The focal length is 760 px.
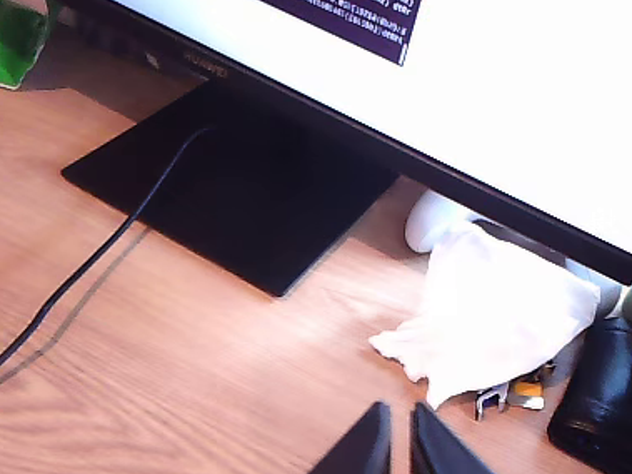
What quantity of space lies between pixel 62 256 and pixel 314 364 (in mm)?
174

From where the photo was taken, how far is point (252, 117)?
62.8 centimetres

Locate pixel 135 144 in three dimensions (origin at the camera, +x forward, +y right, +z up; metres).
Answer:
(0.579, -0.132, 0.068)

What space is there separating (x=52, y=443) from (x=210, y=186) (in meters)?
0.222

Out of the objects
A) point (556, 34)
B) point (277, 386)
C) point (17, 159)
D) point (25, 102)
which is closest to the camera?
point (556, 34)

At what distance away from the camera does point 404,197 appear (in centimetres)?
59.4

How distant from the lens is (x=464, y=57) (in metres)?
0.379

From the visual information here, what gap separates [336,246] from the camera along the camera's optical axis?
542 mm

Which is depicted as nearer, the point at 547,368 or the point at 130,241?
the point at 547,368

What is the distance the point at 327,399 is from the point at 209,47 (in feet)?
0.722

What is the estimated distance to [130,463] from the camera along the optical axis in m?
0.395

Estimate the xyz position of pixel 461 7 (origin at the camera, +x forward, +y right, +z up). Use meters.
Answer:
(0.368, 0.071, 0.112)

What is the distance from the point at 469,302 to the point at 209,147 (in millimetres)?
245

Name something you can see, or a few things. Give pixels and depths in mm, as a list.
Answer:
- monitor [394, 12]: 388 mm

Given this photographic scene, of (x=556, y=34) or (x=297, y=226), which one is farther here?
(x=297, y=226)

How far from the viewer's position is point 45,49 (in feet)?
2.185

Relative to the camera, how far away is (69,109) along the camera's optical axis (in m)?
0.609

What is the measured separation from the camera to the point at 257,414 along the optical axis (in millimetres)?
427
